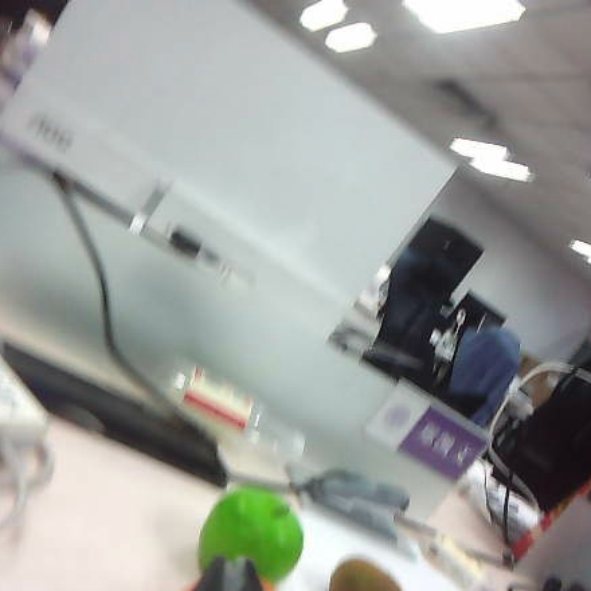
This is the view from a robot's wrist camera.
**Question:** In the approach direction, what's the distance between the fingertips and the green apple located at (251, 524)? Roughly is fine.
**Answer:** 10 inches

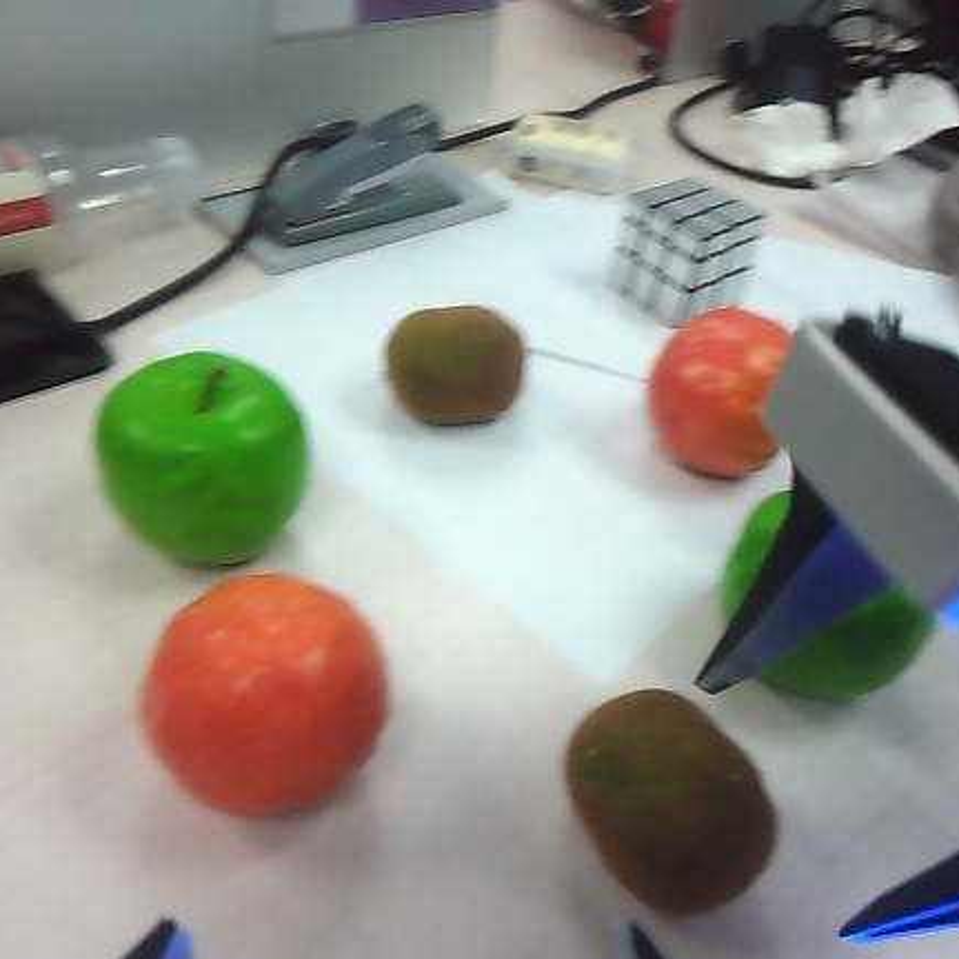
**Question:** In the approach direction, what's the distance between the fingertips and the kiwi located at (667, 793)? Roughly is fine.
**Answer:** 6 inches

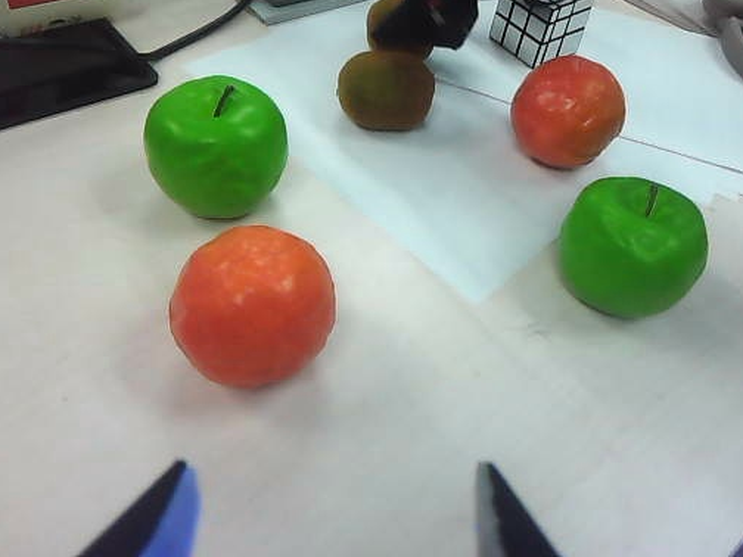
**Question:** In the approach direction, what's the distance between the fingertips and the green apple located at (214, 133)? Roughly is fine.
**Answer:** 11 inches

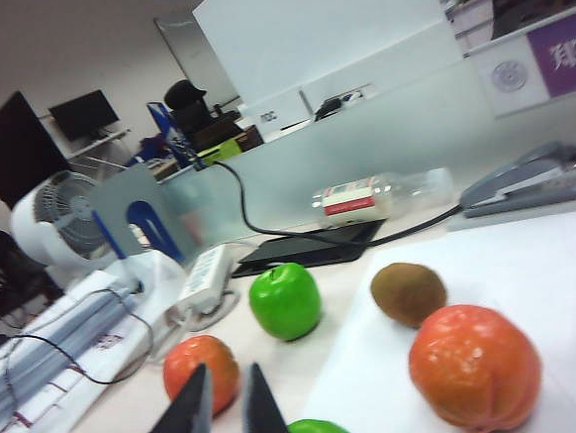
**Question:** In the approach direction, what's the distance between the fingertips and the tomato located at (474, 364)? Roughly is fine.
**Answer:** 4 inches

